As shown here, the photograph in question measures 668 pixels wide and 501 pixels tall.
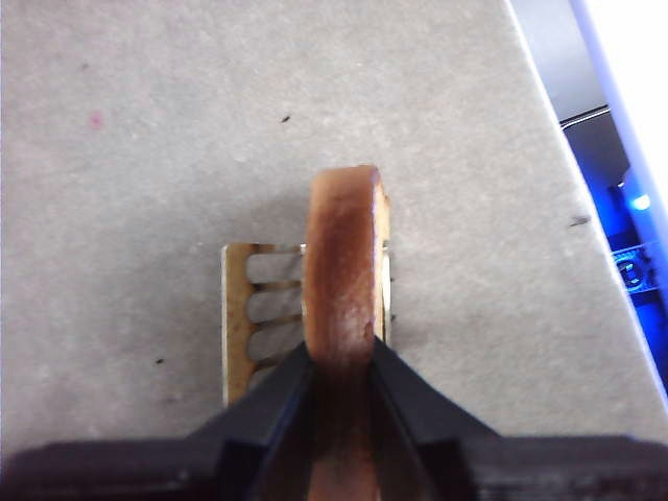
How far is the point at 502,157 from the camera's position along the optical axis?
23.4 cm

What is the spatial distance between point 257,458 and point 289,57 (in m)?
0.243

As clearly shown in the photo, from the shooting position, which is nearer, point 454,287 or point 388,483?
point 388,483

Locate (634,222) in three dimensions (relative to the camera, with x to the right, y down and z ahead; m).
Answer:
(0.135, -0.013, 0.220)

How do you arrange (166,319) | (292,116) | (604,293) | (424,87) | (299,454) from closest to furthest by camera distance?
(299,454)
(604,293)
(424,87)
(292,116)
(166,319)

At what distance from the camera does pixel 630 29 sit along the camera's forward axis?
0.221 m

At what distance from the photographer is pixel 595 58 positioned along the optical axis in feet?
0.740

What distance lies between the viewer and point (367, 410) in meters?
0.109

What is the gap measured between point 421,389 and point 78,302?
0.285 meters

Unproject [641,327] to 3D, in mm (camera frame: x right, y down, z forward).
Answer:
(138, 35, 219)

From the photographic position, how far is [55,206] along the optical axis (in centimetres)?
31.5

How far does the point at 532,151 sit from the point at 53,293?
1.002 ft

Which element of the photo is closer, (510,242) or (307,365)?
(307,365)

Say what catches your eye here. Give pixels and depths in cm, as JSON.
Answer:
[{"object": "grey table", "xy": [126, 157], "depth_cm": 29.9}, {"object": "rack", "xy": [238, 315], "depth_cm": 22.0}]

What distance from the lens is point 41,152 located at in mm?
319

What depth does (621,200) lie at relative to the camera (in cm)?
22.2

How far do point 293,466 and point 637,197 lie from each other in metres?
0.205

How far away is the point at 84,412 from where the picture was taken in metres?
0.309
